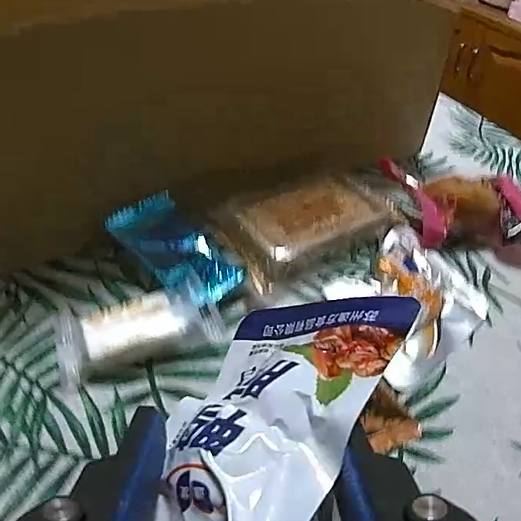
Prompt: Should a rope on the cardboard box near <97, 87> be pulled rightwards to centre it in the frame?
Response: yes

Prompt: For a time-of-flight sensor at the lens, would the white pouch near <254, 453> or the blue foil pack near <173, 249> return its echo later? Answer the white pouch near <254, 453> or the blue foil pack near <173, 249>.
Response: the blue foil pack

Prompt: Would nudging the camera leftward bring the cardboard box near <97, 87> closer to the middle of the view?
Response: yes

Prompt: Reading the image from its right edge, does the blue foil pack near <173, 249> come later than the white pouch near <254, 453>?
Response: yes

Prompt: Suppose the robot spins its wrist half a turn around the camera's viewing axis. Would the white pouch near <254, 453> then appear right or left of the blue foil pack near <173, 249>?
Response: left

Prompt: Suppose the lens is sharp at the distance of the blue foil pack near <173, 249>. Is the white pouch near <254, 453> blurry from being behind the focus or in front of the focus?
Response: in front of the focus

